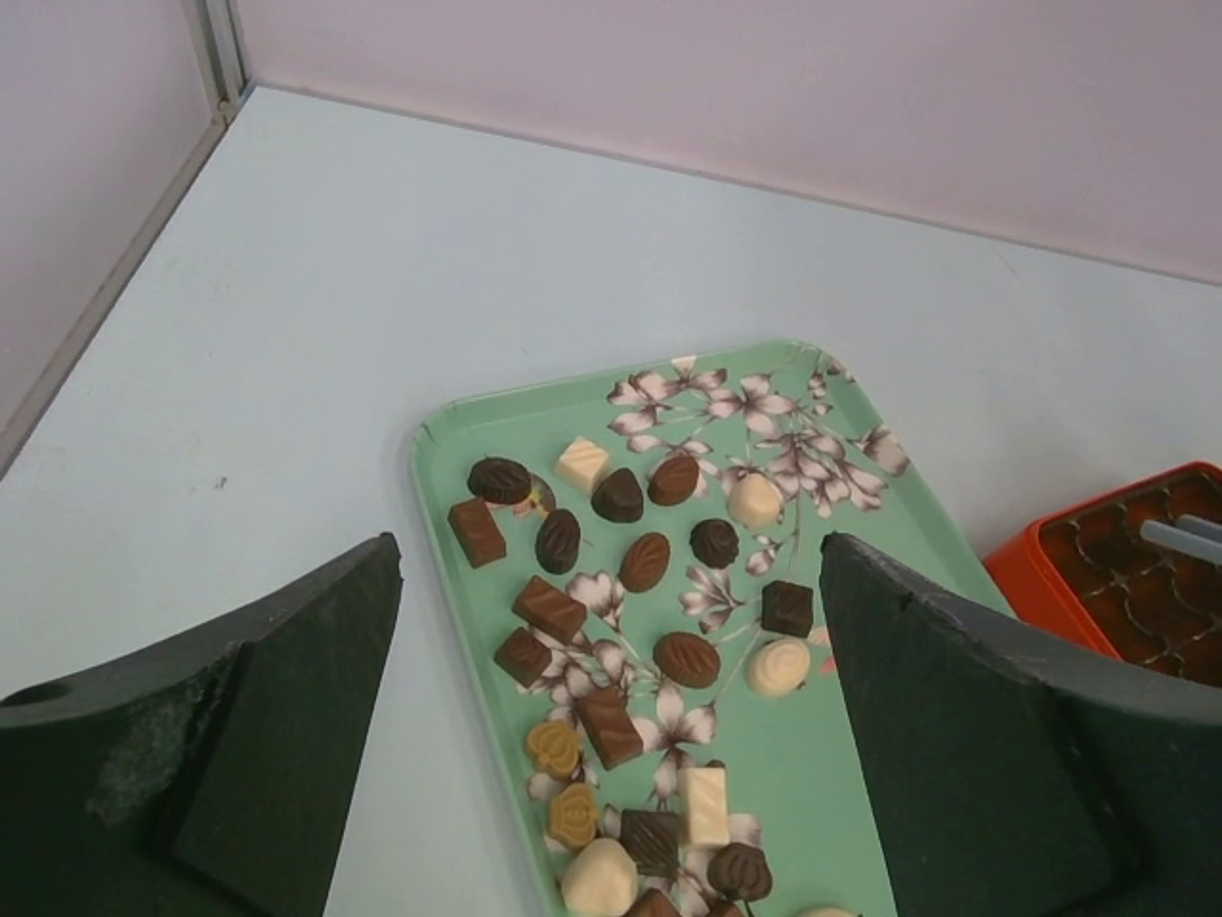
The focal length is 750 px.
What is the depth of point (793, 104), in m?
0.627
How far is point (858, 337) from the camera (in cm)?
57.7
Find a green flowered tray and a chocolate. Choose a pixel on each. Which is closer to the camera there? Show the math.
Green flowered tray: pixel (774, 409), depth ≈ 50.9 cm
Chocolate: pixel (617, 744), depth ≈ 35.0 cm
Compare the depths: 35.0 < 50.9
Closer to the camera: chocolate
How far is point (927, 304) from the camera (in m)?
0.618
